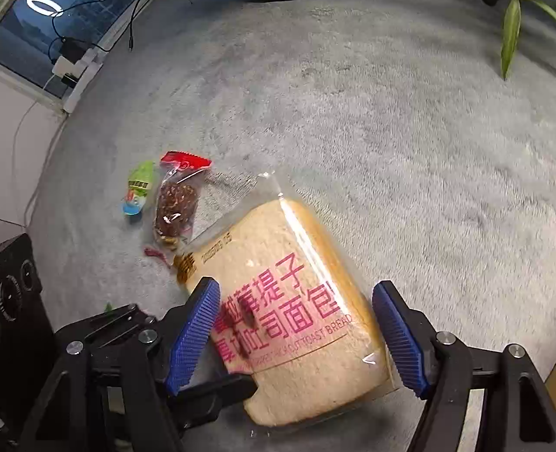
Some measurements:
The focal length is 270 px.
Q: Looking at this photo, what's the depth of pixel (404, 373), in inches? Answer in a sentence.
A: Measured from the camera, pixel (404, 373) is 2.9 in away.
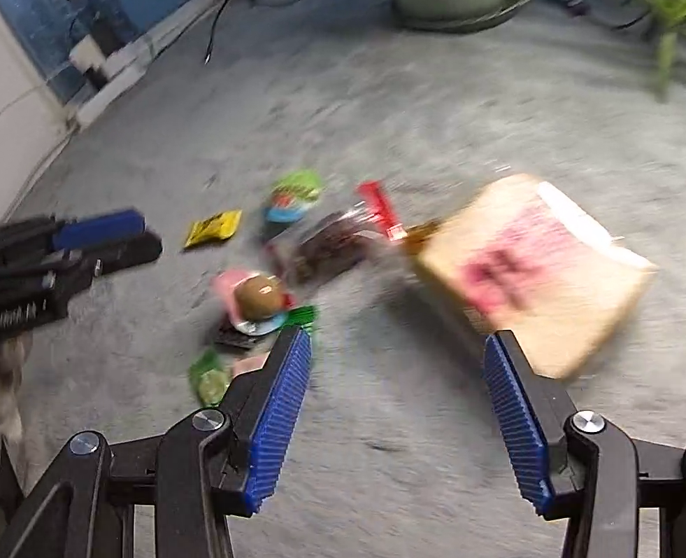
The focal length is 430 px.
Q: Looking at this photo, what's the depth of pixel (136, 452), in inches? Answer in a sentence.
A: Measured from the camera, pixel (136, 452) is 2.9 in away.
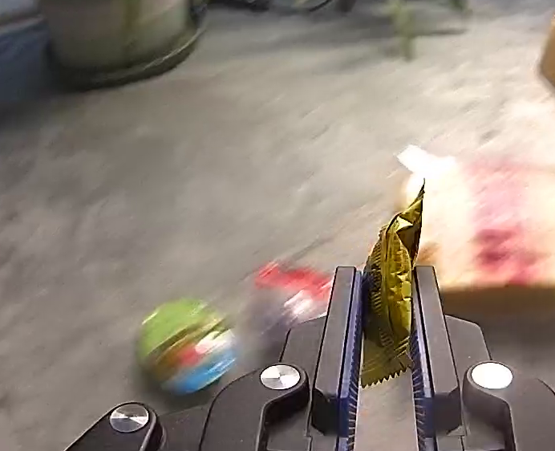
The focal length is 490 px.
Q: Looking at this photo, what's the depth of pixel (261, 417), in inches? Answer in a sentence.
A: Measured from the camera, pixel (261, 417) is 3.0 in away.
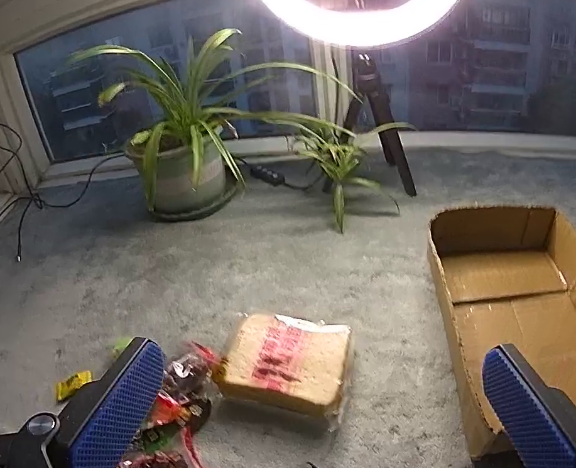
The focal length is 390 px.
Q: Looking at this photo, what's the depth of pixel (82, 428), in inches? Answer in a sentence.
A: Measured from the camera, pixel (82, 428) is 2.8 in away.
